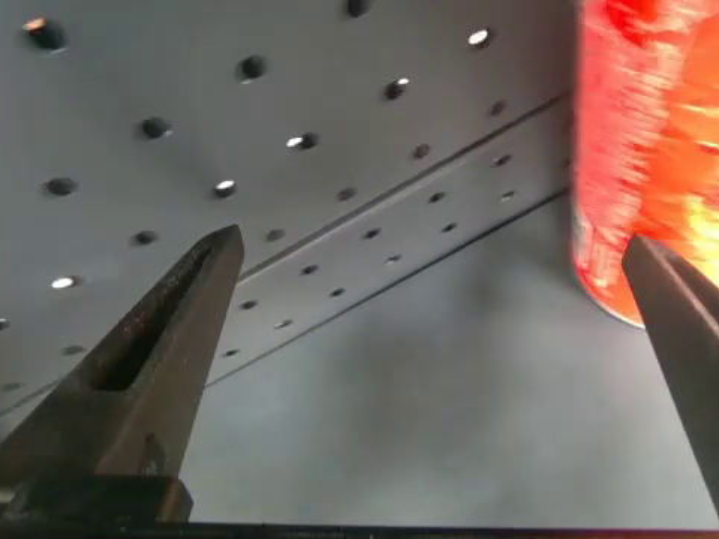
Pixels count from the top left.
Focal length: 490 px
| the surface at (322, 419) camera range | 193 mm. |
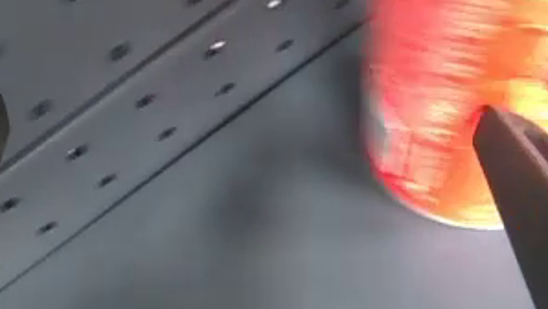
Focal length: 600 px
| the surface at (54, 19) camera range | 129 mm. |
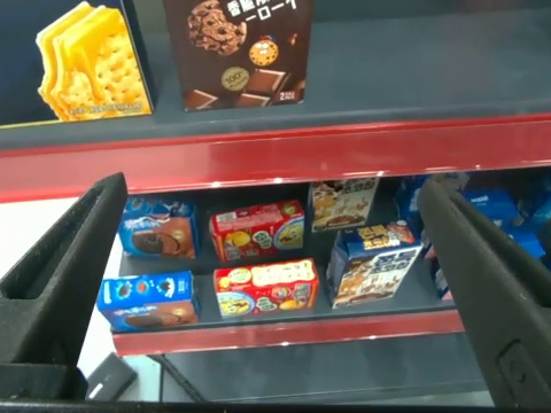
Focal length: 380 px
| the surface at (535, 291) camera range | 88 mm. |
